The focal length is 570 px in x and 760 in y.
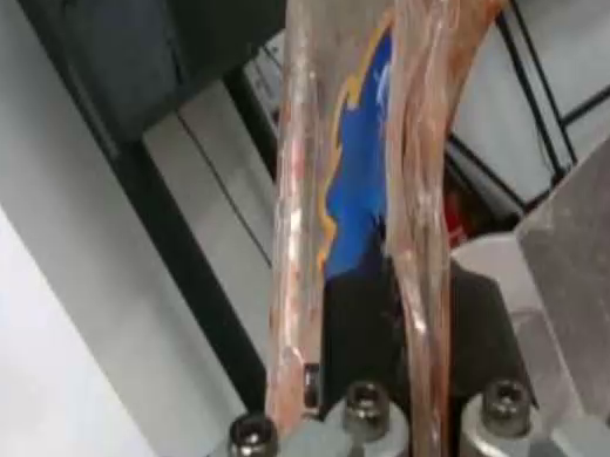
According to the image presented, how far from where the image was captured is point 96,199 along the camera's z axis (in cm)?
88.6

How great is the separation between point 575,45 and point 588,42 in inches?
2.40

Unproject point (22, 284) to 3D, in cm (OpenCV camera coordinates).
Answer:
(-36.7, 5.6, 77.0)

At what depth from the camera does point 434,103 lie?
115 mm

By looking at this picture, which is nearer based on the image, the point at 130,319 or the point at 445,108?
the point at 445,108

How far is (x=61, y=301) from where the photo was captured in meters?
0.768

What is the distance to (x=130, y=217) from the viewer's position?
93.9 cm

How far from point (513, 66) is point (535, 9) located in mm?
215

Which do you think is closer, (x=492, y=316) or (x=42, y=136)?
(x=492, y=316)

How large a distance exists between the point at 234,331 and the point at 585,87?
8.043 feet

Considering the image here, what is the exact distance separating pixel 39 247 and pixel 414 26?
74.9cm

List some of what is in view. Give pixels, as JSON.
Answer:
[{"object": "tray", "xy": [383, 76]}]

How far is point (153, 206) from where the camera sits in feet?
2.729

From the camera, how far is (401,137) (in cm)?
11.6

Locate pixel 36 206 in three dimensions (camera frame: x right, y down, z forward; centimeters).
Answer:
(-35.5, -2.0, 78.6)

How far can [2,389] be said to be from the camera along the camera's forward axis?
2.706 feet

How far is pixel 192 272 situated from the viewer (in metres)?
0.860
